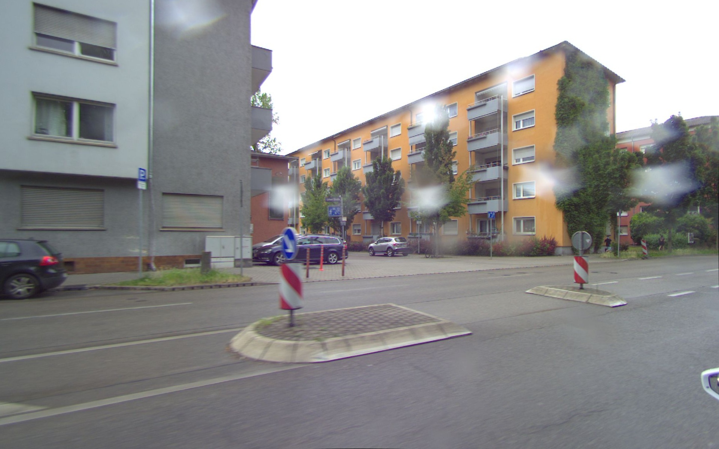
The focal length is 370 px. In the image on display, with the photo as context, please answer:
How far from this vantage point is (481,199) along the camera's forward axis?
1251 inches

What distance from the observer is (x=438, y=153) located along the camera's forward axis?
32.3 meters

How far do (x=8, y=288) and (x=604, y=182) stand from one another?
30.8 meters

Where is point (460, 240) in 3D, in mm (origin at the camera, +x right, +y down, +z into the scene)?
(7475, 999, 28164)

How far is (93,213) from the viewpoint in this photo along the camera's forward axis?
1365 cm

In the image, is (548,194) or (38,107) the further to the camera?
(548,194)

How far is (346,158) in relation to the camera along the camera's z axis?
52.3 m

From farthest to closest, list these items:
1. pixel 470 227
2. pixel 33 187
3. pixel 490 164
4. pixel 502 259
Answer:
pixel 470 227 → pixel 490 164 → pixel 502 259 → pixel 33 187

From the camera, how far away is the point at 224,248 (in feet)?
51.1

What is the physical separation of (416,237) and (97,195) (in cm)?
2351

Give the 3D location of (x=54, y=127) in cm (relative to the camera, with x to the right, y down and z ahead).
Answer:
(-1075, -337, 1289)

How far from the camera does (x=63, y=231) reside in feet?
43.0

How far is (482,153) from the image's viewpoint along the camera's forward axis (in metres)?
34.6

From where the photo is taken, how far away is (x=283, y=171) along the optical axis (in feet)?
84.4

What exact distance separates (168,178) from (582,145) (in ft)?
97.6

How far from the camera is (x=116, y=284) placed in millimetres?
10593

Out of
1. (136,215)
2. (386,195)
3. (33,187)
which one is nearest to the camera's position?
(136,215)

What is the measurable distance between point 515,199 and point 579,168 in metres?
5.31

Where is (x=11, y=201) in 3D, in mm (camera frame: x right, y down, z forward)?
(-11835, -829, 12419)

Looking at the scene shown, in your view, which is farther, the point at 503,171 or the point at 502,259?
the point at 503,171

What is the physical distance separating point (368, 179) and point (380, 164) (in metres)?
2.17

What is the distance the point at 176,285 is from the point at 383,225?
3505cm

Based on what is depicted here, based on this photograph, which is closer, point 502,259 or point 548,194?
point 502,259
